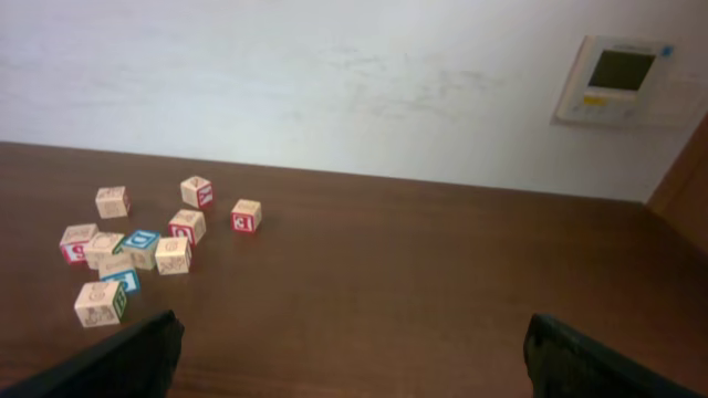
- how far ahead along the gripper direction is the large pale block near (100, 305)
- 17.9 cm
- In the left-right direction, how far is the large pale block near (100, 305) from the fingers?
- left 22.8 cm
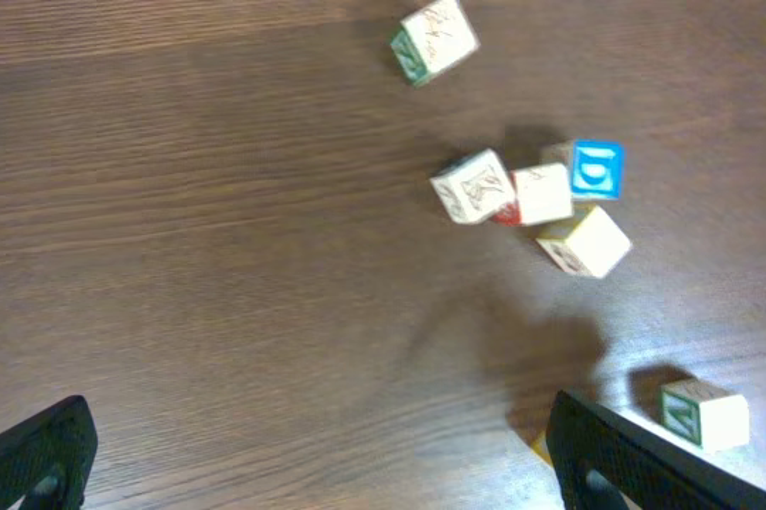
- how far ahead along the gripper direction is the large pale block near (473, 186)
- 17.3 cm
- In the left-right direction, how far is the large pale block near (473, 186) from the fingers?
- right 8.2 cm
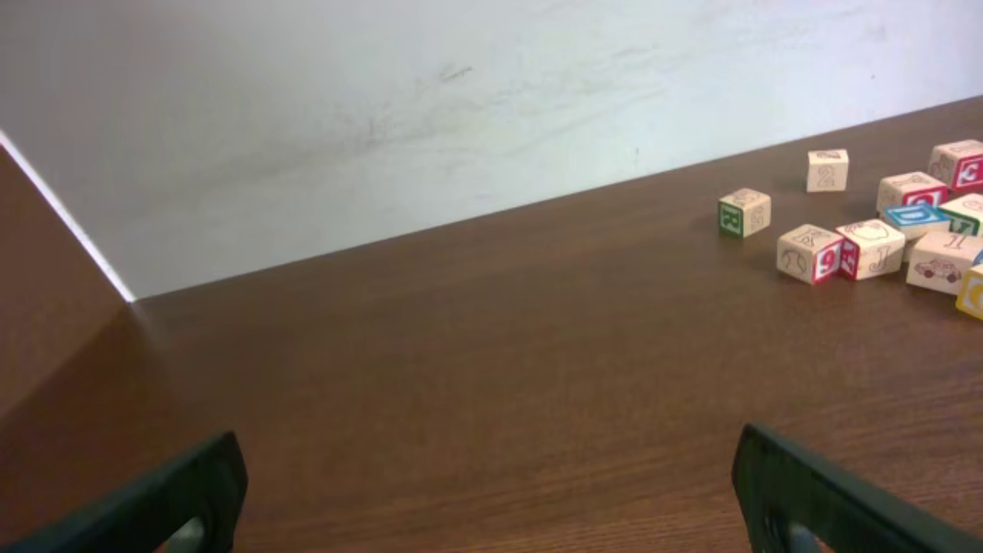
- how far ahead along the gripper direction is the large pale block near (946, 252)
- 21.4 cm
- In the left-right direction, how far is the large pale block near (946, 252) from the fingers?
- right 28.5 cm
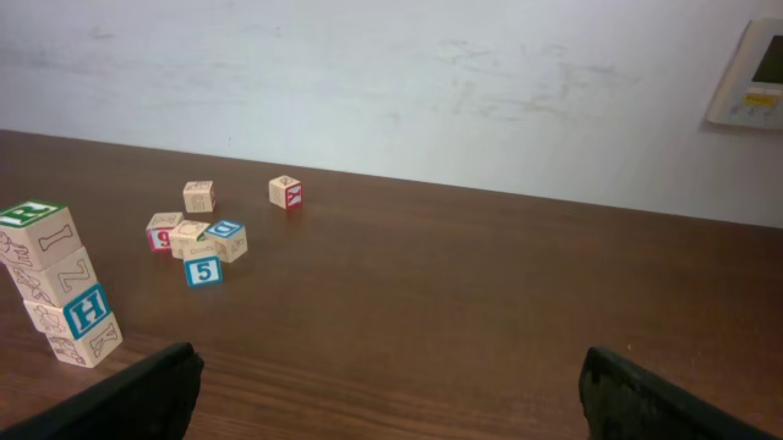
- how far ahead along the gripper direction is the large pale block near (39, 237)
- 13.5 cm
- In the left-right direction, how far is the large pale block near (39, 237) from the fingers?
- left 20.8 cm
